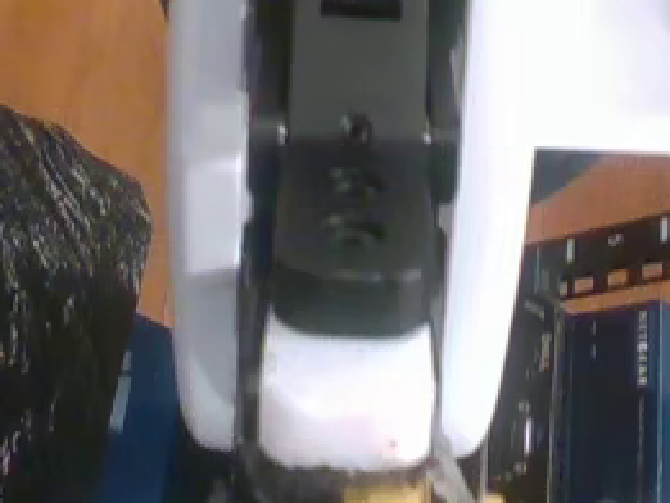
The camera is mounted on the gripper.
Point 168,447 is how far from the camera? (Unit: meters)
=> 0.751 m
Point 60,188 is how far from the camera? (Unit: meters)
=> 0.667 m
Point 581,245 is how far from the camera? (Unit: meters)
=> 0.648 m
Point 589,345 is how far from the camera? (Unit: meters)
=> 0.622 m
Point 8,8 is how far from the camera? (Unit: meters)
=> 1.815 m
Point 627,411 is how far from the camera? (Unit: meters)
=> 0.602 m
